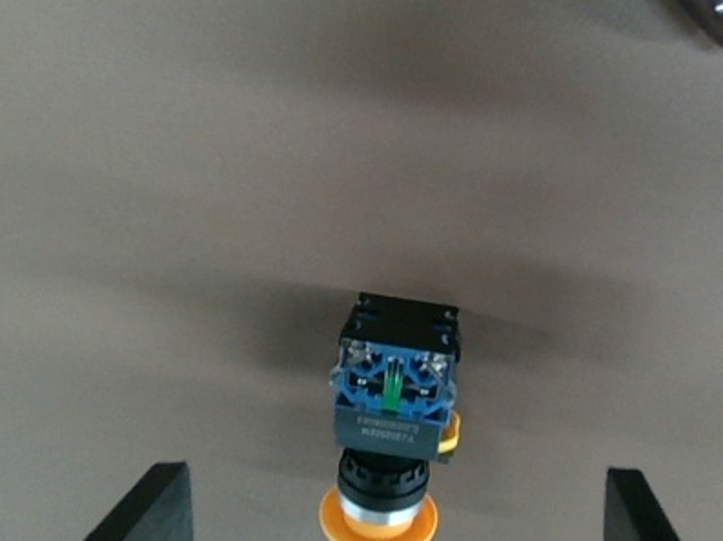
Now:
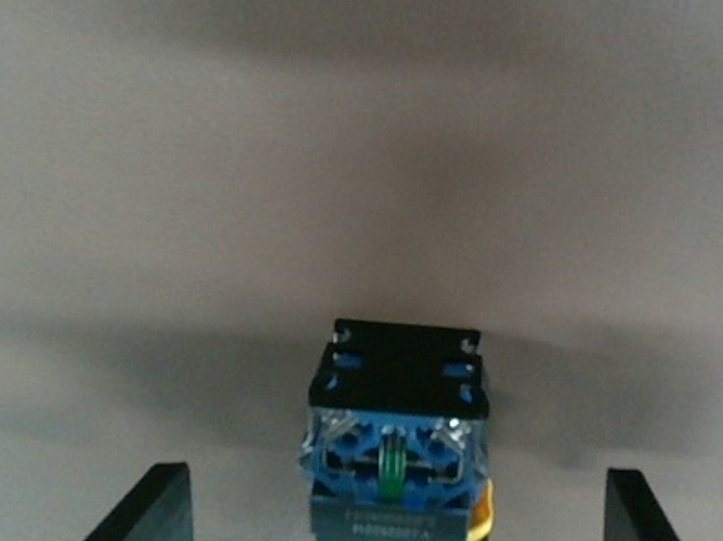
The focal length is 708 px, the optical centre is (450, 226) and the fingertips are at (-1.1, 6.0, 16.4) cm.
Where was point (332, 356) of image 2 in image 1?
[357, 312]
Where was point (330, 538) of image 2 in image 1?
[345, 438]
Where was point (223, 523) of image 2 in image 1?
[260, 446]
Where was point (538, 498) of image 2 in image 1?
[492, 439]
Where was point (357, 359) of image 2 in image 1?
[374, 315]
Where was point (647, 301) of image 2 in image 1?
[572, 292]
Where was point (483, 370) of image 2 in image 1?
[458, 329]
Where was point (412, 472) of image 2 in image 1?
[406, 392]
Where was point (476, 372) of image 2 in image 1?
[453, 330]
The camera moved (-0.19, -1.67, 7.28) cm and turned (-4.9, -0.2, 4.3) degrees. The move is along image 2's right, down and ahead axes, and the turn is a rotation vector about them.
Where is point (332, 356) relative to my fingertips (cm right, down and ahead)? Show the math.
Same point in image 1: (357, 312)
Lens distortion: small
With the camera's turn undone = (357, 312) rotated by (4.9, 0.2, -4.3) degrees = (365, 258)
Parallax in y = 258 − 356 = -98 px
Pixels from centre = 258 − 226 = 32 px
Depth = (focal length × move down − pixels from centre × move ahead) ÷ parallax = (708 × (-1.67) − 32 × 7.28) ÷ (-98) = (-1182.36 − 232.96) ÷ (-98) = -1415.32 ÷ (-98) = 14.4 cm
Right of the camera = (x − centre x) × depth ÷ focal length = (332 − 450) × 14.4 ÷ 708 = -2.4 cm
Down from the camera = (y − centre y) × depth ÷ focal length = (356 − 226) × 14.4 ÷ 708 = 2.6 cm
From the fingertips = (right, down, depth) − fingertips = (-2.4, 2.6, 14.4) − (-1.1, 6.0, 16.4) = (-1.3, -3.4, -2.0) cm
Would closing now pinch that exact spot? no
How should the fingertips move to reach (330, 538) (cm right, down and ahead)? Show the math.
Same point in image 1: (345, 438)
Lens distortion: small
With the camera's turn undone = (345, 438) rotated by (4.9, 0.2, -4.3) degrees = (363, 380)
Parallax in y = 380 − 538 = -158 px
Pixels from centre = 380 − 226 = 154 px
Depth = (focal length × move down − pixels from centre × move ahead) ÷ parallax = (708 × (-1.67) − 154 × 7.28) ÷ (-158) = (-1182.36 − 1121.12) ÷ (-158) = -2303.48 ÷ (-158) = 14.6 cm
Right of the camera = (x − centre x) × depth ÷ focal length = (330 − 450) × 14.6 ÷ 708 = -2.5 cm
Down from the camera = (y − centre y) × depth ÷ focal length = (538 − 226) × 14.6 ÷ 708 = 6.4 cm
From the fingertips = (right, down, depth) − fingertips = (-2.5, 6.4, 14.6) − (-1.1, 6.0, 16.4) = (-1.4, 0.4, -1.8) cm
Would closing now pinch that exact spot? yes
